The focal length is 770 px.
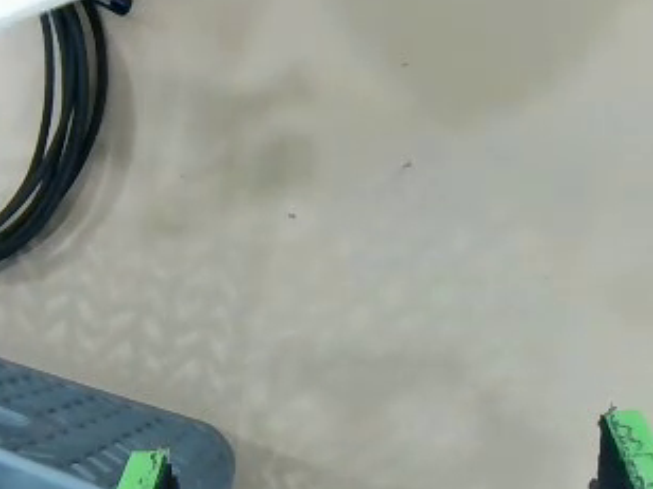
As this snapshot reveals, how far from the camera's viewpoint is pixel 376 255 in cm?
32.2

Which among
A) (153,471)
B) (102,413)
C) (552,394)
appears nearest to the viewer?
(153,471)

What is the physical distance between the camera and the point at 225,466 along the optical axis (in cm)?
30.9

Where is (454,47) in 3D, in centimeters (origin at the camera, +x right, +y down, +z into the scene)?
(5.5, -8.5, 32.3)

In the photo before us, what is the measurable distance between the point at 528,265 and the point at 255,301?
0.117 m

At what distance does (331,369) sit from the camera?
12.68 inches

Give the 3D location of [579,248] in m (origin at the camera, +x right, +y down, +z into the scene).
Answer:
(0.108, 0.002, 0.317)

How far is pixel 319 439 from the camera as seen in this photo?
0.322 metres

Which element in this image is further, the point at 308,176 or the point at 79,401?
the point at 308,176

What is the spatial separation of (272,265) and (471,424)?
4.27 inches

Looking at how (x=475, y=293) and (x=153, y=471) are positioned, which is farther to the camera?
(x=475, y=293)

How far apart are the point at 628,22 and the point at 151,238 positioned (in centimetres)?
23.3

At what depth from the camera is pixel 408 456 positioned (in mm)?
319

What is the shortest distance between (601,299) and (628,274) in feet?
0.055

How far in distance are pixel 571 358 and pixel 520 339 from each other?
0.024m

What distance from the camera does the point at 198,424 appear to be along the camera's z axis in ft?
1.030

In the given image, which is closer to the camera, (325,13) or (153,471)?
(153,471)

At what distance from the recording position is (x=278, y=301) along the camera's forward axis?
0.324m

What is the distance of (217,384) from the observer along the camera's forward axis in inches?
12.80

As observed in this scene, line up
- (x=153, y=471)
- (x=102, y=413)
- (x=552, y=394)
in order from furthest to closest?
1. (x=552, y=394)
2. (x=102, y=413)
3. (x=153, y=471)

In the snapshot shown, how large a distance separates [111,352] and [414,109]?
169mm

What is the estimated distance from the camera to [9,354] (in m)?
0.332

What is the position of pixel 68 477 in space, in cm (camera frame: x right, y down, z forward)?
(-7.2, 6.5, 19.9)
